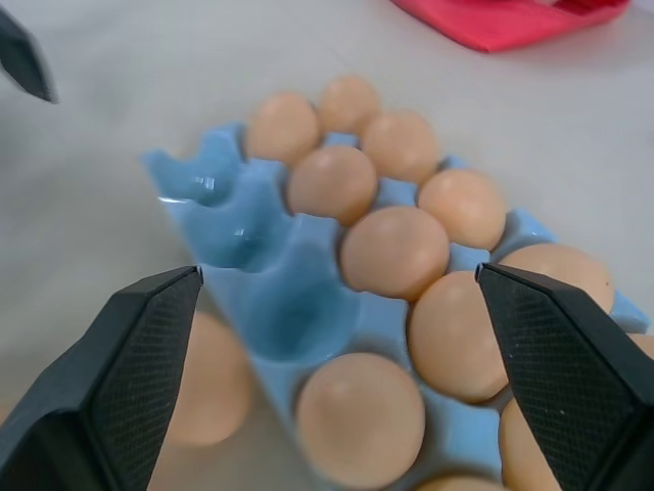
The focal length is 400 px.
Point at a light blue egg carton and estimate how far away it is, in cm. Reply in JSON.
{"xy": [278, 322], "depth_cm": 16.2}
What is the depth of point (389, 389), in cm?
12.6
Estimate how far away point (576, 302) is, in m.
0.071
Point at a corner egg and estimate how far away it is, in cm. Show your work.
Location: (282, 133)
Endpoints: (250, 120), (320, 134)
Apparent span = √((320 − 250)² + (134 − 120)²) = 71 px
True span ≈ 3.9 cm
Distance from the camera = focal length × true span / apparent span = 400 × 3.9 / 71 = 22.0 cm
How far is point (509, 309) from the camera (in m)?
0.088
